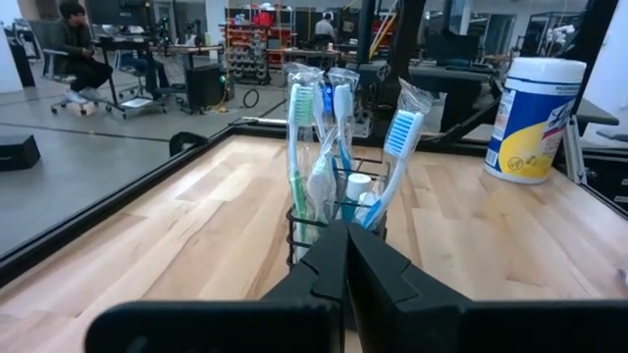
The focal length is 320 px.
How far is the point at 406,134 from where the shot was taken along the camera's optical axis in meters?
0.199

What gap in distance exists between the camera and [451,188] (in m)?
0.544

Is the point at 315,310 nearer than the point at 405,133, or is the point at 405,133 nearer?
the point at 315,310

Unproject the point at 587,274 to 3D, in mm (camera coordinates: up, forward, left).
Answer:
(-110, 364, -313)

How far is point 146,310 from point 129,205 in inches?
19.06

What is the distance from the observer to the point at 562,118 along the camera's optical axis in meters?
0.527

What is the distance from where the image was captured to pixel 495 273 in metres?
0.361

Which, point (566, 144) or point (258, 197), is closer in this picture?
point (258, 197)

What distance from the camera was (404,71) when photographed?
65.9 cm

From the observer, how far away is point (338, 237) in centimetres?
9.1

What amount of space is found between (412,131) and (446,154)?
1.810 ft

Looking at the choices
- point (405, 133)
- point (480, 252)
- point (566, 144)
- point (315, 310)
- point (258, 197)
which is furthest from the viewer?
point (566, 144)

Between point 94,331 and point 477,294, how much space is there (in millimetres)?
369

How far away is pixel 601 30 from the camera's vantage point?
54.5 cm

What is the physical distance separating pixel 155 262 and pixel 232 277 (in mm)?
91

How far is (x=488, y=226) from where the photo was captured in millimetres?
445

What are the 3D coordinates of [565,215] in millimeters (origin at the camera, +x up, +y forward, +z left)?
(-55, 482, -381)
